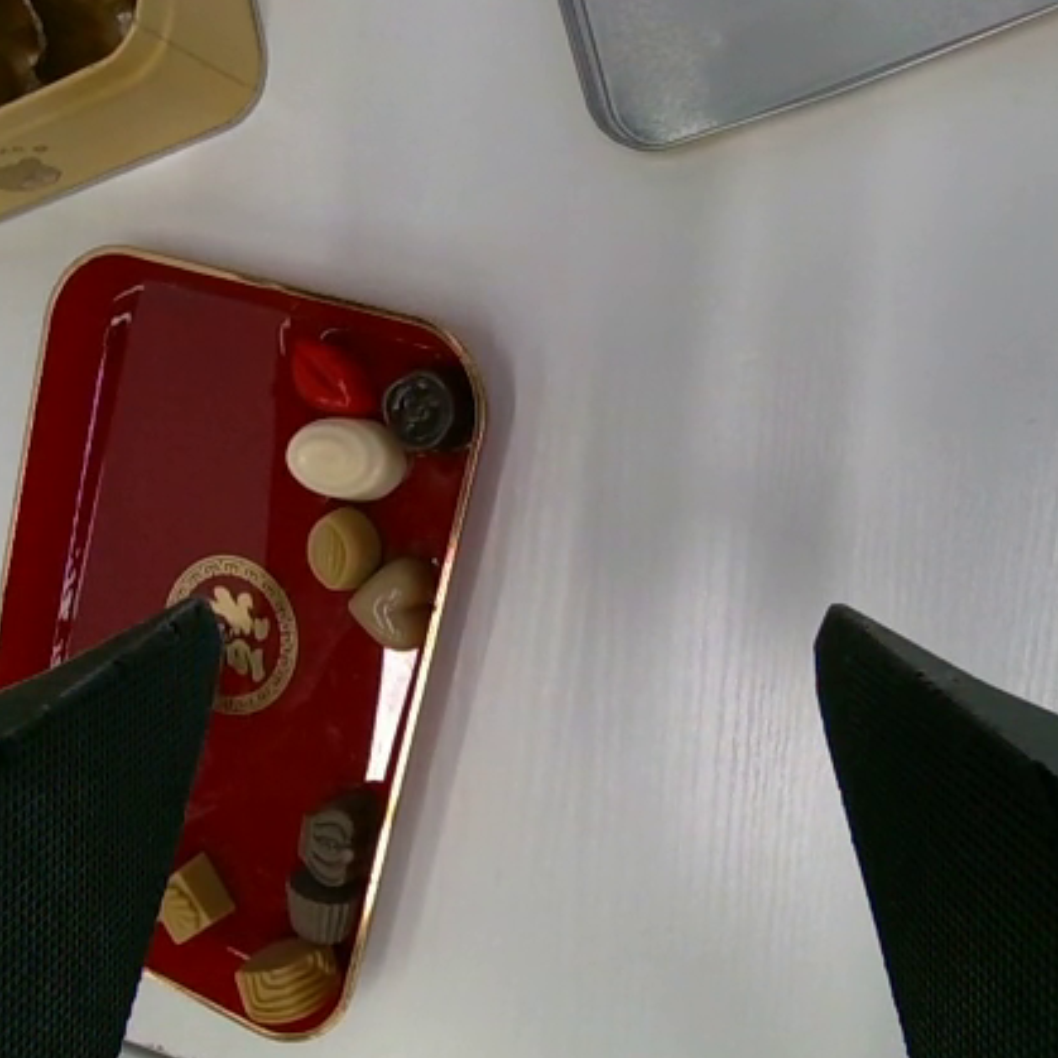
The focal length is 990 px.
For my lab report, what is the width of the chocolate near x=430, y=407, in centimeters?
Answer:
2.7 cm
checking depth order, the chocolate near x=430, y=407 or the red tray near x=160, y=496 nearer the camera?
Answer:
the chocolate
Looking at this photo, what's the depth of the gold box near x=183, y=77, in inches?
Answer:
11.6 in
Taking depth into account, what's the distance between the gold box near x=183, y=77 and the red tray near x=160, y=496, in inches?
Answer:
5.4 in
